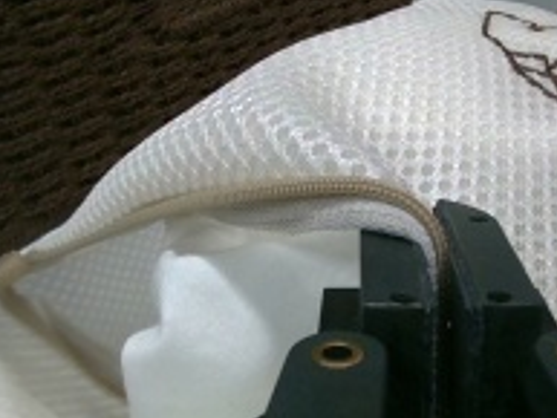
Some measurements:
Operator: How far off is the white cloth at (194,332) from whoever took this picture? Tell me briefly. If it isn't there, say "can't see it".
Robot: About 11.1 centimetres.
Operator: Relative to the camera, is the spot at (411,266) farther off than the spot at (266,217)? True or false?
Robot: false
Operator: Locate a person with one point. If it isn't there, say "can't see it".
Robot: can't see it
